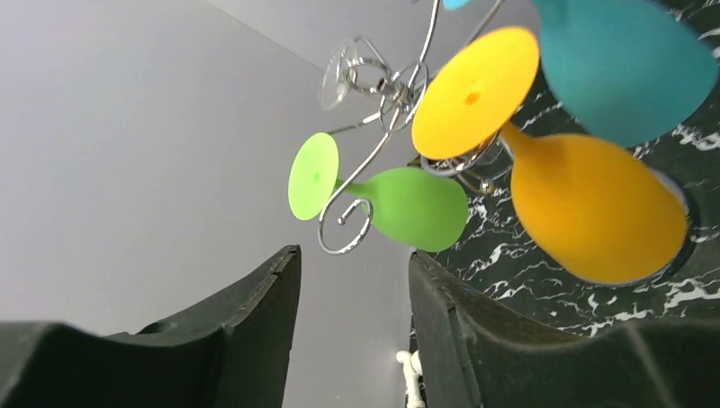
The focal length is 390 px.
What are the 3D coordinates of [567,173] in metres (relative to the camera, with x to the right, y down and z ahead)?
(0.116, -0.017, 0.216)

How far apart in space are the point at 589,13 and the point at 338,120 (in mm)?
508

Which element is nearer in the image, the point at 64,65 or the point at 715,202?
the point at 715,202

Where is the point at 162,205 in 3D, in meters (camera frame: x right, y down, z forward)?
(-0.258, 0.002, 0.506)

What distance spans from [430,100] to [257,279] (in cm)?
15.5

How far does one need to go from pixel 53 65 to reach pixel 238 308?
0.557m

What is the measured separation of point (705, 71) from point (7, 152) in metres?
0.639

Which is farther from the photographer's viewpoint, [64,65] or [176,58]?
[176,58]

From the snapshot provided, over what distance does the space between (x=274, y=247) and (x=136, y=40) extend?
347mm

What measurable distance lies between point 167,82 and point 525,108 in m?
0.540

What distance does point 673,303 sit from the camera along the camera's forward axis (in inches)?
14.71

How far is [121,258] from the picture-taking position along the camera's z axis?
0.463 m

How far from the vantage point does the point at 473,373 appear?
2.53 inches

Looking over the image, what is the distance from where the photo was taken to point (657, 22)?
0.241 m

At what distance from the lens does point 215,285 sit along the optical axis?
1.689 ft

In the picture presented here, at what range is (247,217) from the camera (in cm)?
56.6

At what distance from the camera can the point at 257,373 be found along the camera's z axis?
8.7cm

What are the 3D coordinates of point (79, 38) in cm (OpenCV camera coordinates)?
(-36.2, -21.4, 49.8)

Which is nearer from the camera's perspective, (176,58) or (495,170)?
(176,58)

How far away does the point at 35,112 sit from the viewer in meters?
0.452

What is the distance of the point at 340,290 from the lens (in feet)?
2.030

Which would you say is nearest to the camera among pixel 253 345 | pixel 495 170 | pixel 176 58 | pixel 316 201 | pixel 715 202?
pixel 253 345

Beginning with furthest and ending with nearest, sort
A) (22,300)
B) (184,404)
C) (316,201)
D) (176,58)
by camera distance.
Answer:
(176,58), (22,300), (316,201), (184,404)
